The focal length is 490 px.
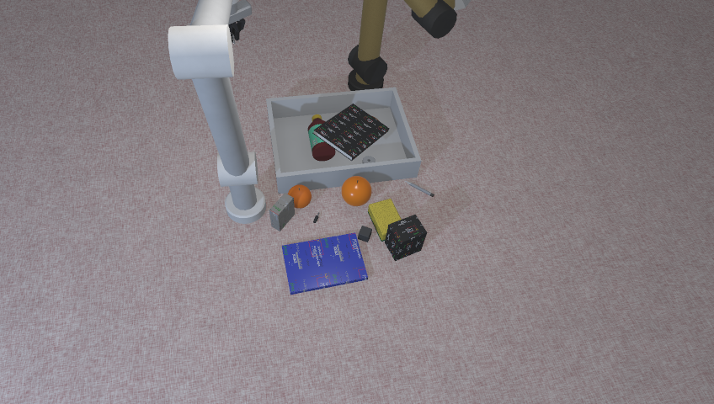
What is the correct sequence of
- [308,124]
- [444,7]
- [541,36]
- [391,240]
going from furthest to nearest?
[541,36]
[308,124]
[444,7]
[391,240]

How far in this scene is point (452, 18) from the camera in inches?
53.68

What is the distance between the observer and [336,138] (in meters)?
1.365

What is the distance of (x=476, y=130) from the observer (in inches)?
60.80

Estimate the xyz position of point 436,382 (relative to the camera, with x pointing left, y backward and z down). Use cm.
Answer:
(-17.7, -108.9, 40.1)

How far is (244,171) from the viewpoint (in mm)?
1144

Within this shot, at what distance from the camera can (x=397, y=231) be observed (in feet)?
3.941

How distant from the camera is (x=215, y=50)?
745 millimetres

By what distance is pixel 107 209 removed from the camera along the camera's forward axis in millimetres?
1292

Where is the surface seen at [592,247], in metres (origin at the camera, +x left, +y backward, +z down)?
(-0.634, -1.319, 0.124)

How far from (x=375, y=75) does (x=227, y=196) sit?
608mm

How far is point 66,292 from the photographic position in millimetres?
1154

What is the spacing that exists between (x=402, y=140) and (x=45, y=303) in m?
1.015

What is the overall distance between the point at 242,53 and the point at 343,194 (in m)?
0.711

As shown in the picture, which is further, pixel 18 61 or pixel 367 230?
pixel 18 61

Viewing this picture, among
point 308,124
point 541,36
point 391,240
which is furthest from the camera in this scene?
point 541,36

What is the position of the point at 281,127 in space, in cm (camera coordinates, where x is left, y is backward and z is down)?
(23.0, -149.4, -22.7)

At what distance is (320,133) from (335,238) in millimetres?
302

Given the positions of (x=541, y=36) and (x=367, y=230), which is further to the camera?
(x=541, y=36)

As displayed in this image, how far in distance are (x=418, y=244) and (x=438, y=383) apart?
1.092 ft

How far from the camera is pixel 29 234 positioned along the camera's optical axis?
1.235m

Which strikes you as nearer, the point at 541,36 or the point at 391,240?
the point at 391,240

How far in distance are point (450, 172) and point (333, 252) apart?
1.450 ft
